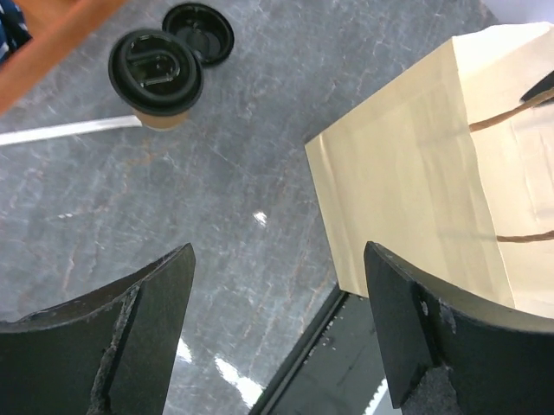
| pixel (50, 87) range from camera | 39 centimetres |
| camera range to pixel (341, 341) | 47 centimetres |
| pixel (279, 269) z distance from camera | 45 centimetres |
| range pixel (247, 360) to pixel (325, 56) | 44 centimetres |
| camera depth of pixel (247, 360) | 43 centimetres |
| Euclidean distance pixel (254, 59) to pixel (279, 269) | 29 centimetres |
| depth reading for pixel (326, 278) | 47 centimetres |
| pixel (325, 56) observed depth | 51 centimetres |
